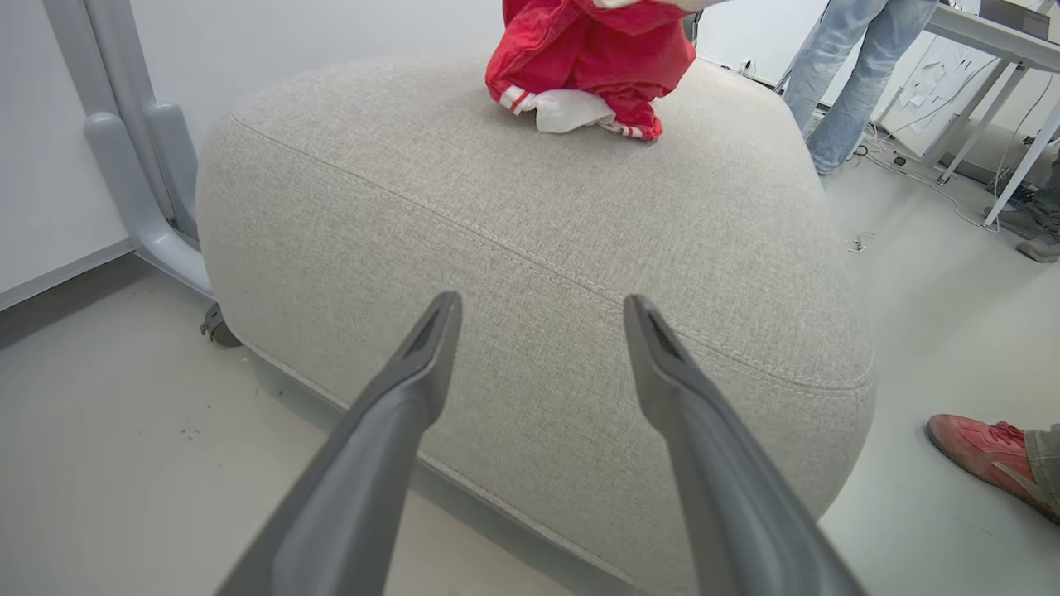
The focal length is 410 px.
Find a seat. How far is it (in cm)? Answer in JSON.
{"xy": [539, 239], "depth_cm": 24.8}
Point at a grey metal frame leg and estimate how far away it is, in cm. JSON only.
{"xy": [141, 175], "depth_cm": 47.4}
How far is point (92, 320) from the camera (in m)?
0.487
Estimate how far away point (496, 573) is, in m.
0.393
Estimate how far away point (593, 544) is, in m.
0.301
